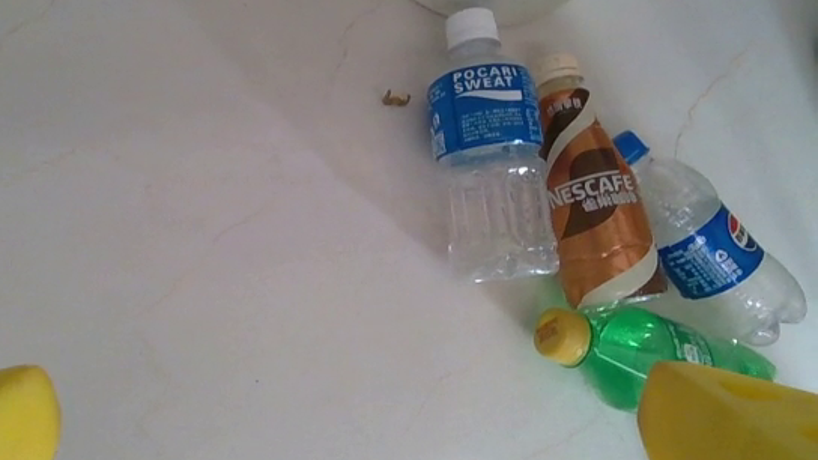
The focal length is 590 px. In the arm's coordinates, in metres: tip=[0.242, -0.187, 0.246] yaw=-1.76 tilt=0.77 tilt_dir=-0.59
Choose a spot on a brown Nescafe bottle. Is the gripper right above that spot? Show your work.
Brown Nescafe bottle: pixel (593, 208)
Going straight down, the gripper lands at: (187, 349)
Gap right in the image ≈ 0.220 m
Gap up in the image ≈ 0.077 m
Image right, in the arm's axes = (cos(yaw), sin(yaw)) = (cos(-1.76), sin(-1.76)) = (-0.188, -0.982)
Image up, in the arm's axes = (-sin(yaw), cos(yaw)) = (0.982, -0.188)
Move = gap right × image right + gap up × image up = 0.220 × (-0.188, -0.982) + 0.077 × (0.982, -0.188) = (0.034, -0.231) m
Goal = tip + move = (0.242, -0.187) + (0.034, -0.231) = (0.276, -0.418) m
Distance to move = √(0.034² + (-0.231)²) = 0.233 m
Lined up (within 0.02 m)? 0.233 ≥ 0.02, so no
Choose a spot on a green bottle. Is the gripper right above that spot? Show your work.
Green bottle: pixel (645, 349)
Going straight down, the gripper lands at: (187, 349)
Gap right in the image ≈ 0.245 m
Gap up in the image ≈ -0.004 m
Image right, in the arm's axes = (cos(yaw), sin(yaw)) = (cos(-1.76), sin(-1.76)) = (-0.188, -0.982)
Image up, in the arm's axes = (-sin(yaw), cos(yaw)) = (0.982, -0.188)
Move = gap right × image right + gap up × image up = 0.245 × (-0.188, -0.982) + (-0.004) × (0.982, -0.188) = (-0.050, -0.240) m
Goal = tip + move = (0.242, -0.187) + (-0.050, -0.240) = (0.192, -0.427) m
Distance to move = √((-0.050)² + (-0.240)²) = 0.245 m
Lined up (within 0.02 m)? 0.245 ≥ 0.02, so no
